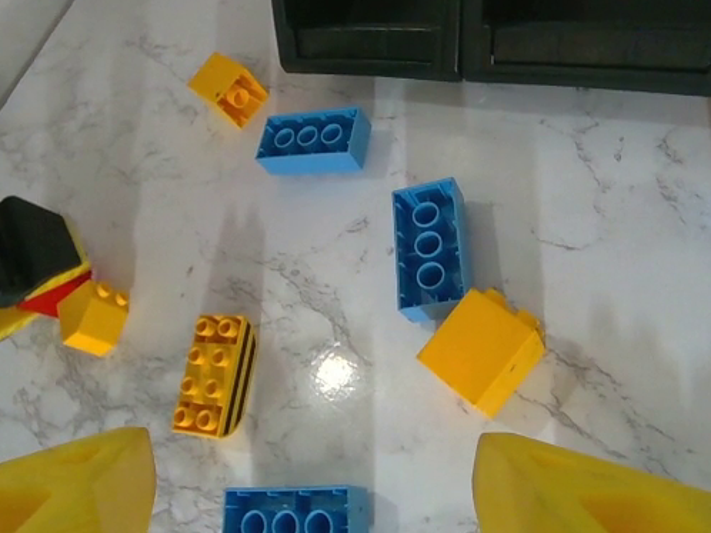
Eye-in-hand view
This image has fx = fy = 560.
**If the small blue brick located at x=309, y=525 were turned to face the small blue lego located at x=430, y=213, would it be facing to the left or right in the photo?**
right

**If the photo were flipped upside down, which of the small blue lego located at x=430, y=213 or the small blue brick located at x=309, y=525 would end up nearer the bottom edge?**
the small blue lego

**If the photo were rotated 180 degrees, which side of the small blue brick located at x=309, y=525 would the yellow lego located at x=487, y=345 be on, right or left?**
left

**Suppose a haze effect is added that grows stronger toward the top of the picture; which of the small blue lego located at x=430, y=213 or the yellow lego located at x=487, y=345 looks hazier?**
the small blue lego

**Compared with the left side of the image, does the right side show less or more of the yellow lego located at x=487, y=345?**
more

